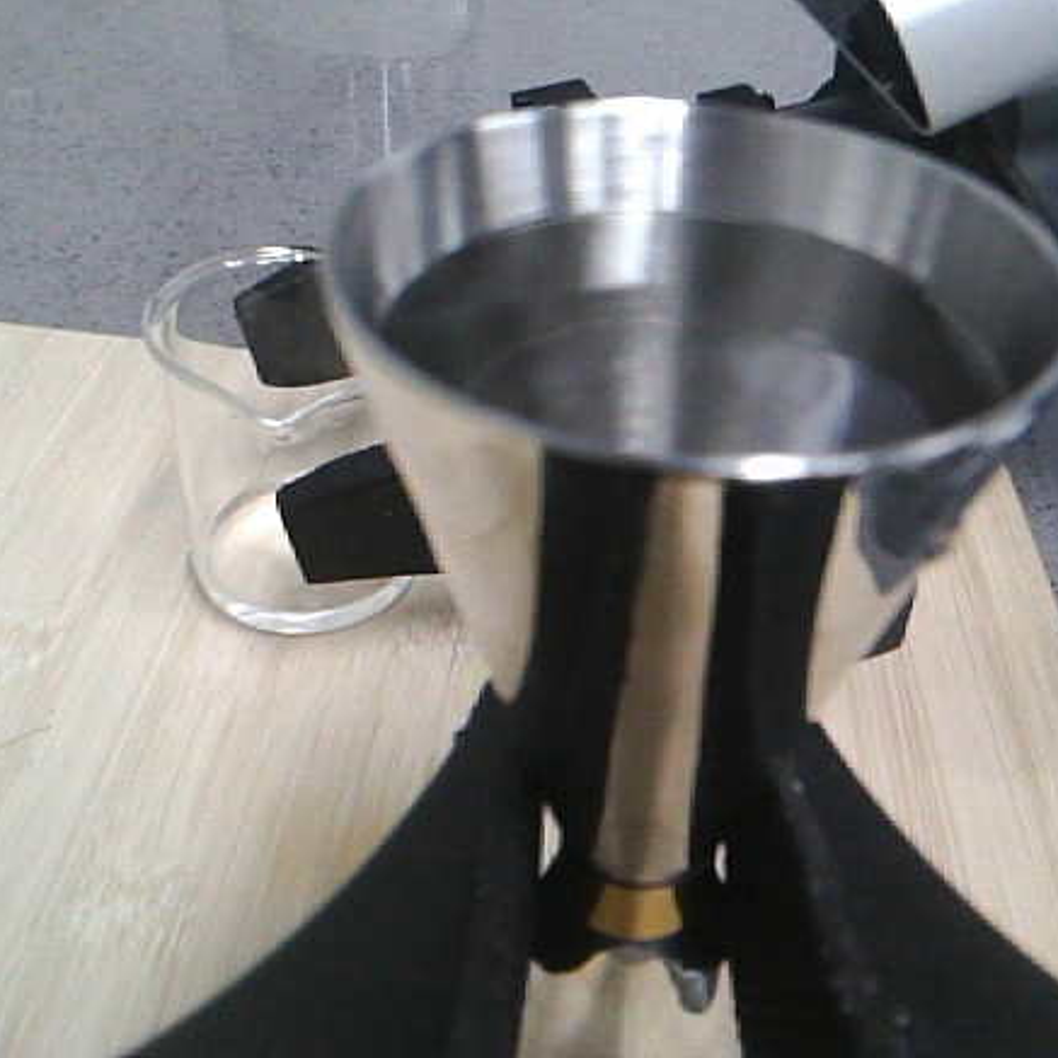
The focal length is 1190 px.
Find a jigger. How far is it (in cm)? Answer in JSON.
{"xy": [700, 366], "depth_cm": 11.0}
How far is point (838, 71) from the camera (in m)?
0.226
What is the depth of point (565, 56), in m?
0.542
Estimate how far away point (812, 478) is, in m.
0.067
